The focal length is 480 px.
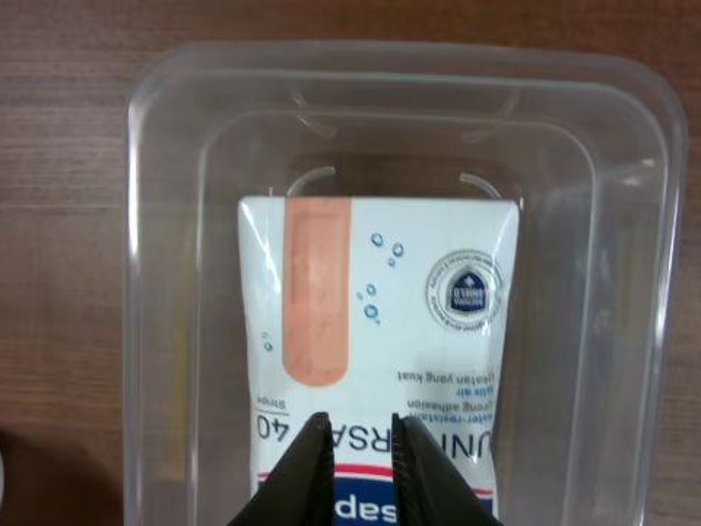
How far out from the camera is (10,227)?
22.7 centimetres

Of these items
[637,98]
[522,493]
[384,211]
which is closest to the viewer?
[384,211]

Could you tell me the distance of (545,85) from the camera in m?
0.20

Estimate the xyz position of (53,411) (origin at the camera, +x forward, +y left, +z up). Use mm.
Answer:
(234, 143, -71)

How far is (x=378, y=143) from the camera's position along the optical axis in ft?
0.68

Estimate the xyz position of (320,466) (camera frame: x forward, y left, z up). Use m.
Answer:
(0.072, 0.004, -0.031)

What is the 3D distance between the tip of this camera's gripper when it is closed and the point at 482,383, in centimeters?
4.9

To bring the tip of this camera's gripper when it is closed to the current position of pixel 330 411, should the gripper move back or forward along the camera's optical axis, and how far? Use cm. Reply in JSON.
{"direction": "forward", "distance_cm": 4.2}

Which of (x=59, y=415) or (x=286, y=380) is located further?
(x=59, y=415)

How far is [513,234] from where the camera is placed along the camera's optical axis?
12.9 cm

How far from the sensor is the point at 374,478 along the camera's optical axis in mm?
138

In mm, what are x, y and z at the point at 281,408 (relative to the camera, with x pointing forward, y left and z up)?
(139, 20, -42)

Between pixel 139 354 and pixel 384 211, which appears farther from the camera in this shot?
pixel 139 354

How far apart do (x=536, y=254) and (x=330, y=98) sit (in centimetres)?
11.4

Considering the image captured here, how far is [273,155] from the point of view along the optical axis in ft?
0.70

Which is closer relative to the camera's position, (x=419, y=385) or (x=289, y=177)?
(x=419, y=385)

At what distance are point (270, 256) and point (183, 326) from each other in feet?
0.36

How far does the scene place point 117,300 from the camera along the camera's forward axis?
0.23 meters

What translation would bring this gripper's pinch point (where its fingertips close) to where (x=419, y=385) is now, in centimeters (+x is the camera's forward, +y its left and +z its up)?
(3.8, -1.5, 0.0)

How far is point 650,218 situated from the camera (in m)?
0.20

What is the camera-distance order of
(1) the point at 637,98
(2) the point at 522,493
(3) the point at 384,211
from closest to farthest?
1. (3) the point at 384,211
2. (1) the point at 637,98
3. (2) the point at 522,493

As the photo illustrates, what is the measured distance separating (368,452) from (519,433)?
10.7cm

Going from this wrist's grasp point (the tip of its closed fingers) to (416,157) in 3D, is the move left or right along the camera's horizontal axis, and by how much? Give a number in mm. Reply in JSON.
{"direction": "right", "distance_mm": 25}

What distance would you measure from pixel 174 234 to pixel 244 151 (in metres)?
0.05

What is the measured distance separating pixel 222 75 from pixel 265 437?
0.15 m

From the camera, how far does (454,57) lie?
0.659ft

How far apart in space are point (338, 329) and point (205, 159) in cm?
12.1
